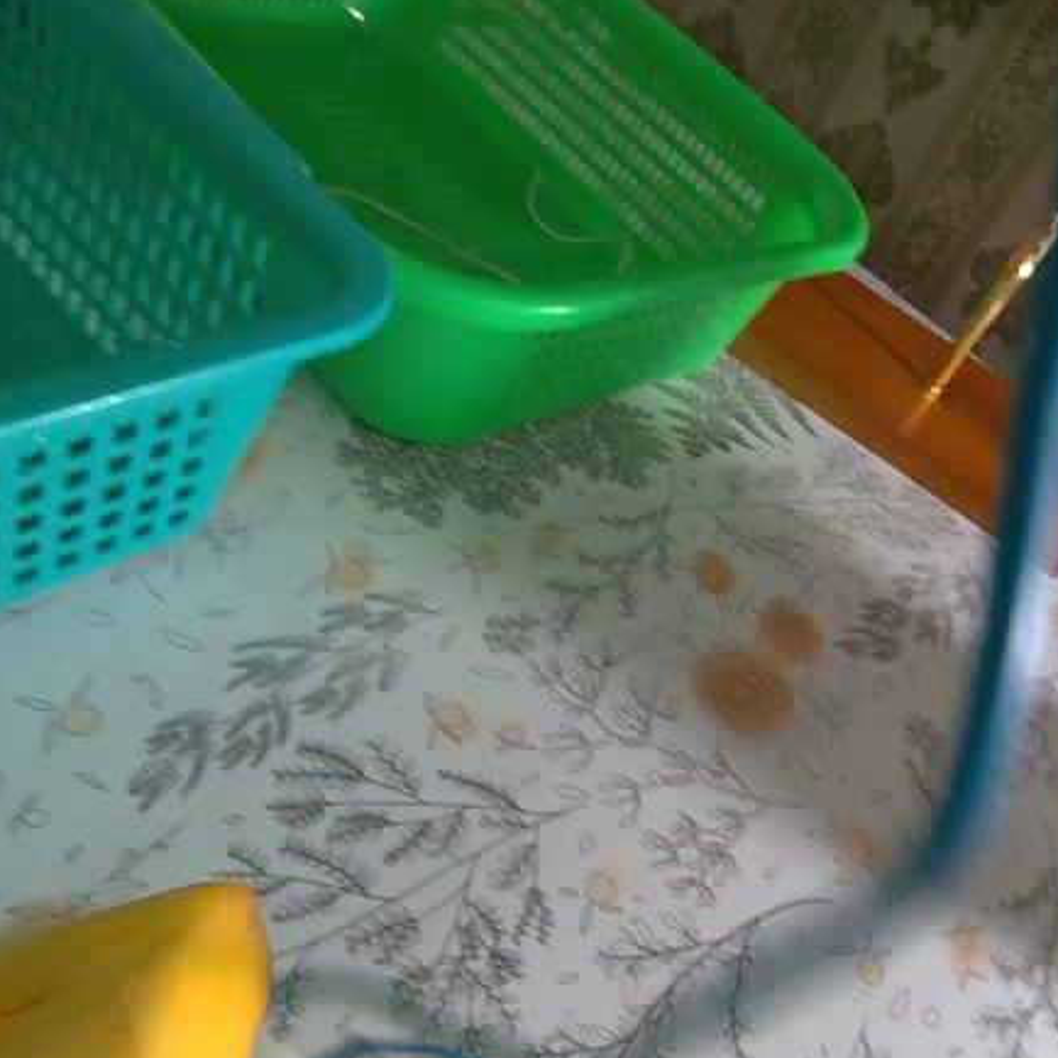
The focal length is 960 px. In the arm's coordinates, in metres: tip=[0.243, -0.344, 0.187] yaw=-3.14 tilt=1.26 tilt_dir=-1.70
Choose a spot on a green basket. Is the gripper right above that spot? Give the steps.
Green basket: pixel (609, 282)
Going straight down, the gripper lands: below the image
Gap right in the image ≈ 0.003 m
Gap up in the image ≈ 0.237 m
Image right, in the arm's axes = (cos(yaw), sin(yaw)) = (cos(-3.14), sin(-3.14)) = (-1.000, -0.002)
Image up, in the arm's axes = (-sin(yaw), cos(yaw)) = (0.002, -1.000)
Move = gap right × image right + gap up × image up = 0.003 × (-1.000, -0.002) + 0.237 × (0.002, -1.000) = (-0.003, -0.237) m
Target = tip + move = (0.243, -0.344) + (-0.003, -0.237) = (0.240, -0.581) m
Distance to move = √((-0.003)² + (-0.237)²) = 0.237 m
Lined up (within 0.02 m)? 0.237 ≥ 0.02, so no
